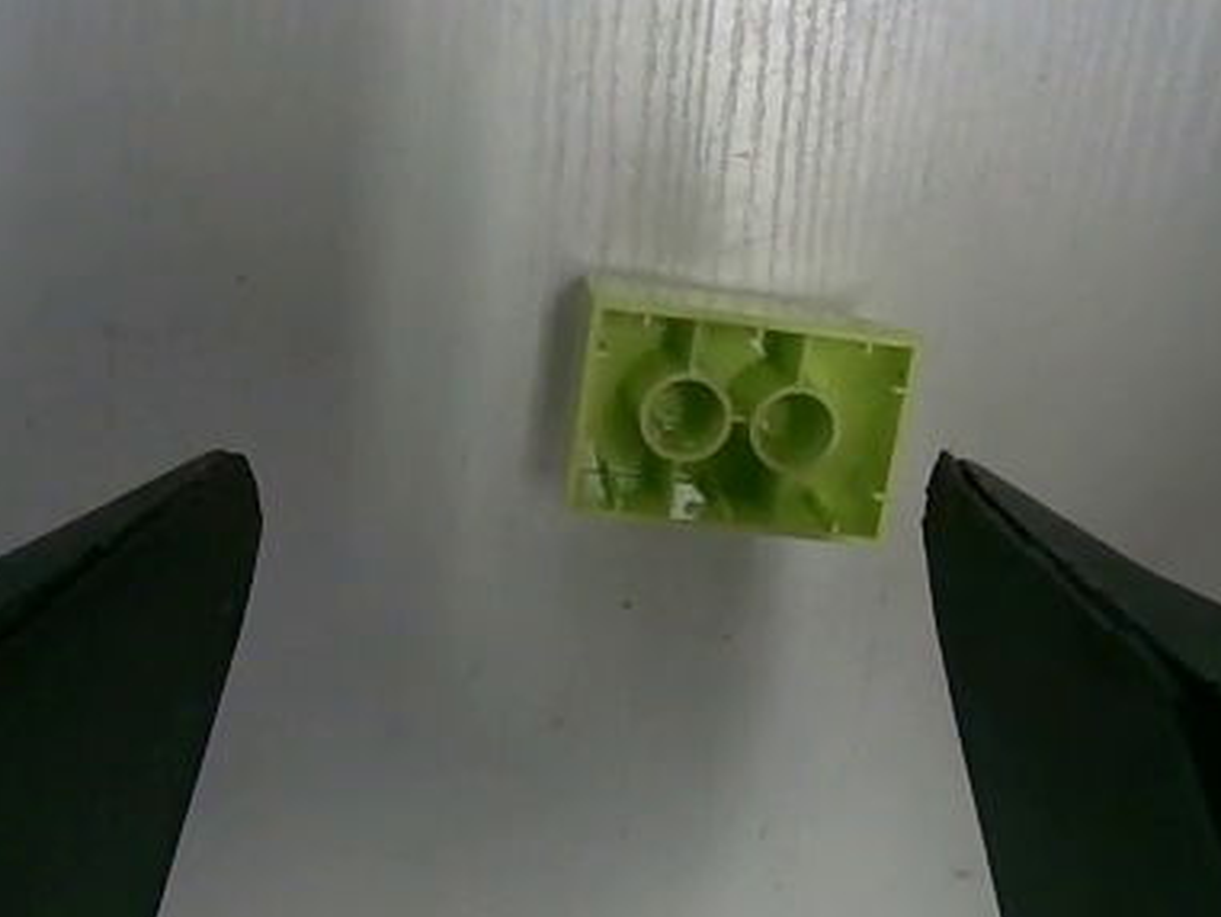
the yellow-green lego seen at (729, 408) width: 4.6 centimeters
